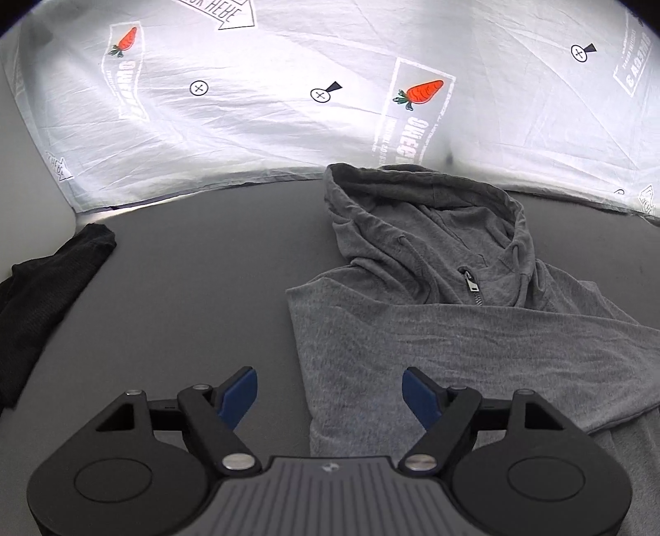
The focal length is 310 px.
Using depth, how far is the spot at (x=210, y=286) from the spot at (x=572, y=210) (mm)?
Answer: about 578 mm
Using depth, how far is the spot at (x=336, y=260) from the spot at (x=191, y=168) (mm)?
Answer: about 347 mm
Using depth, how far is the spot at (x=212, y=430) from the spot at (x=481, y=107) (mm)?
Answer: about 462 mm
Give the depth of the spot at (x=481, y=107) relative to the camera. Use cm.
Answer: about 33 cm
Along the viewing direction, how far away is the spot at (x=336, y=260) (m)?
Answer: about 0.33 m
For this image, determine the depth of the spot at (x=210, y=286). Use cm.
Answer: about 32 cm
